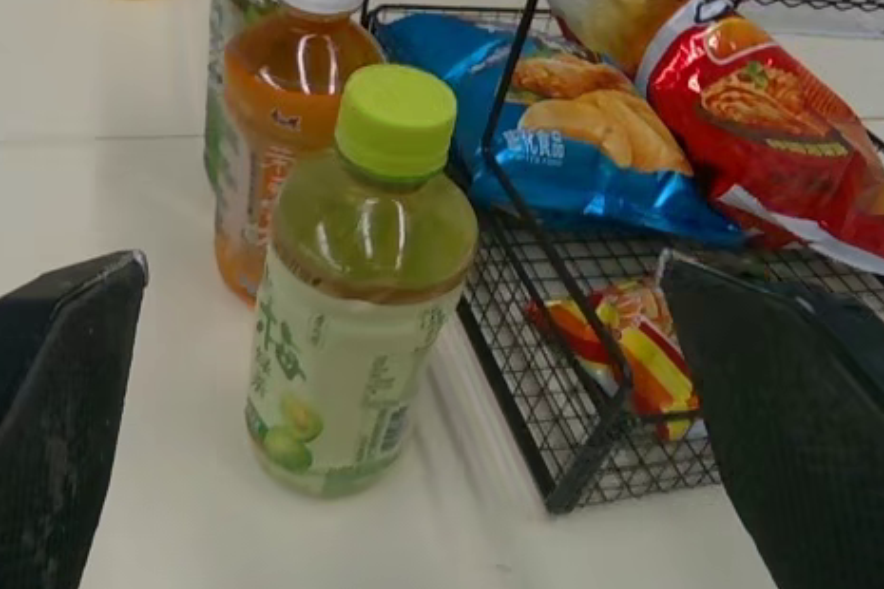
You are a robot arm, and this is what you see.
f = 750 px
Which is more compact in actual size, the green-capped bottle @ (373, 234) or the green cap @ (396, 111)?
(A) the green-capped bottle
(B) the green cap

(B)

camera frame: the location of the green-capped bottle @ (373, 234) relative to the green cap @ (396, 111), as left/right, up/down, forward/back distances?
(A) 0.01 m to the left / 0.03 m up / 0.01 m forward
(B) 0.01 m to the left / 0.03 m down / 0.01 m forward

(B)

